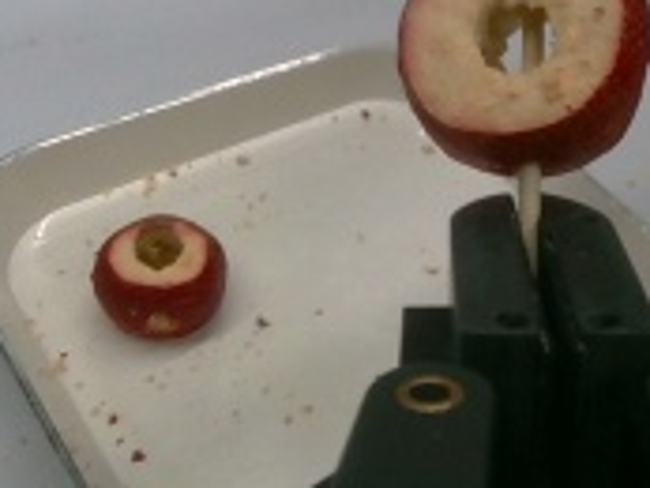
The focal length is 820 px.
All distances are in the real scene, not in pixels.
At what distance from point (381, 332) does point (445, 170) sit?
0.209 ft

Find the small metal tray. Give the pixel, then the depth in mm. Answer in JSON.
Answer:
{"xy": [5, 189], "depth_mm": 209}

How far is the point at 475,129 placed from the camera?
0.273 ft

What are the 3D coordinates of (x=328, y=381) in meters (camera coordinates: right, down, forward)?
(0.002, 0.032, 0.193)

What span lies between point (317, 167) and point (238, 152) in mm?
23

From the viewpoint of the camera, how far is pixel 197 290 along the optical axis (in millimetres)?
188

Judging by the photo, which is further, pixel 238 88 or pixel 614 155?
pixel 614 155

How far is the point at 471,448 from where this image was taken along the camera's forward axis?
6.3 cm

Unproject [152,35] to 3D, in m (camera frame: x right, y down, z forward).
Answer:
(-0.056, -0.069, 0.278)

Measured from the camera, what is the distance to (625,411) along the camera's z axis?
73 millimetres

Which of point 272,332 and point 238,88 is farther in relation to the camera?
point 238,88

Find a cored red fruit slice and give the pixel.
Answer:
(527,50)

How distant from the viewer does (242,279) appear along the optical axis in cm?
21.1

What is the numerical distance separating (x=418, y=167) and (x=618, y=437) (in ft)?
0.572

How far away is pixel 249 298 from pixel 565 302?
134 mm

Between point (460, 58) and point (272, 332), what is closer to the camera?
point (460, 58)

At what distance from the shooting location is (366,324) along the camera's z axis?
20.4cm

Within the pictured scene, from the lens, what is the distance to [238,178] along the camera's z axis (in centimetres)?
23.4

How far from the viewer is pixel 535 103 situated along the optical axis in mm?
81
